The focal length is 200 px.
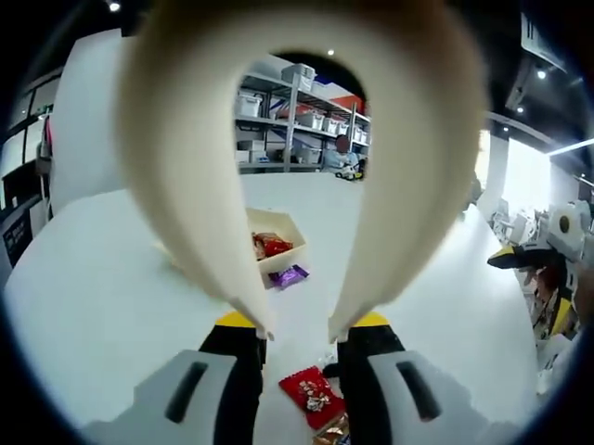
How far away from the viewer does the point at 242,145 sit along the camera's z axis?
2.373m

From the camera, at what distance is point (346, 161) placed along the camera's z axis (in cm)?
231.3

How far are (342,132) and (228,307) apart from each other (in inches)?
136.73

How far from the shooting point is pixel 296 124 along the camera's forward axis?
2.389m

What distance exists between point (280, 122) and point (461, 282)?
94.30 inches

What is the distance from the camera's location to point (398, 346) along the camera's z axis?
0.061 metres

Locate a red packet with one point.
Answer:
(312,397)

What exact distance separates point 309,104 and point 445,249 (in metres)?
3.264

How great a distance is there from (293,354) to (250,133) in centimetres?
291.6

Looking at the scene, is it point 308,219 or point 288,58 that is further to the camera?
point 288,58

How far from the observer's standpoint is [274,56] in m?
2.249

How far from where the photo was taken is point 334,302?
7.70 inches

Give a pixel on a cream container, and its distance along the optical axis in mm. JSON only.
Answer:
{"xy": [278, 243], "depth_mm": 245}

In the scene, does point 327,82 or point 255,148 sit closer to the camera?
point 255,148

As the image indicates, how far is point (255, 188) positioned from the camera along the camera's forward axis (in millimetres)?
683

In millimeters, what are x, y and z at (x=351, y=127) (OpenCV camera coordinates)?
(913, -1750, 3222)

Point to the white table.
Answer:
(93, 297)

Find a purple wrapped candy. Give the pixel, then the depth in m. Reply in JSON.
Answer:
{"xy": [290, 275], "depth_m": 0.221}

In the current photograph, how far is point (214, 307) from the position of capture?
6.61 inches

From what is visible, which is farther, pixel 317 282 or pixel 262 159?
pixel 262 159

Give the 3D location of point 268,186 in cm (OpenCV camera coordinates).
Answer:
(-12.5, -13.8, 73.5)
